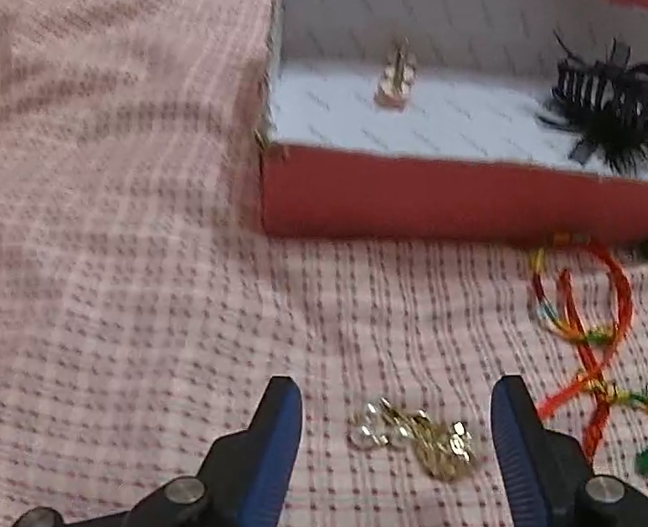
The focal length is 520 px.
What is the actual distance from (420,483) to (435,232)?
0.325ft

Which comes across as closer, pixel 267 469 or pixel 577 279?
pixel 267 469

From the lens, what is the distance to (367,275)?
0.629 feet

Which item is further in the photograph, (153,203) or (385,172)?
(153,203)

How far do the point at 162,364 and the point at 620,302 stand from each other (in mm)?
171

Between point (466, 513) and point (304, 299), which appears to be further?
point (304, 299)

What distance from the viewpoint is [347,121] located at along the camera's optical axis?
259mm

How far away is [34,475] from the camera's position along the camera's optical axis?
135mm

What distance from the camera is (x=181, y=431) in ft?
0.484

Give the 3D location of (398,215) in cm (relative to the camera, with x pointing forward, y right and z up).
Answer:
(19.4, 2.8, 1.8)

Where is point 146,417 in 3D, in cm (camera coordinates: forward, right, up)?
(15.0, -5.7, -4.7)

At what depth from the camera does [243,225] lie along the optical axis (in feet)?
0.670

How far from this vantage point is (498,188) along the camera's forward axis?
18.2 centimetres

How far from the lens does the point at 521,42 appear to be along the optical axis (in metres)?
0.297

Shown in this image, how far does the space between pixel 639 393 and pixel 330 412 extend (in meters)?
0.114

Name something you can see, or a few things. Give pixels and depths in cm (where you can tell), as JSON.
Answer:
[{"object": "black feathered hair clip", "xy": [612, 105], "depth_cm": 26.4}, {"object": "red box", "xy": [507, 209], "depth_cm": 19.0}, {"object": "red cord bracelet", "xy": [583, 309]}, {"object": "small gold clip", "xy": [394, 75], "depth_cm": 28.3}]

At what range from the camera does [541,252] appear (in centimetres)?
19.7

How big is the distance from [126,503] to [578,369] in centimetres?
15.9
